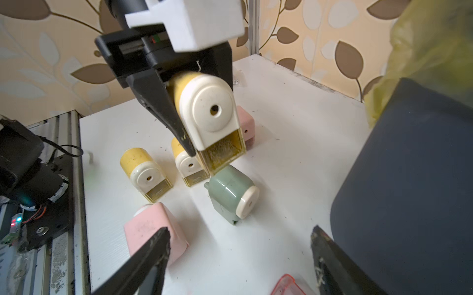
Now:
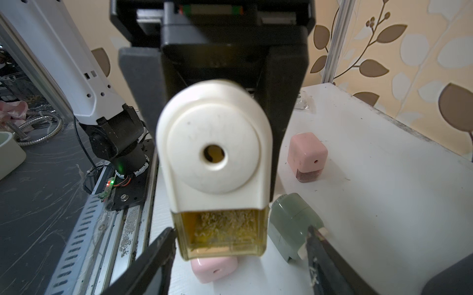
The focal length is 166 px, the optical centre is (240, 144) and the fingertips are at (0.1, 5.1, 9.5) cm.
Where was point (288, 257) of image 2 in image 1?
[232, 220]
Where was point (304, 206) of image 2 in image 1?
[234, 174]
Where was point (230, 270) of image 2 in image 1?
[179, 253]
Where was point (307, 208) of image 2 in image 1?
[237, 175]
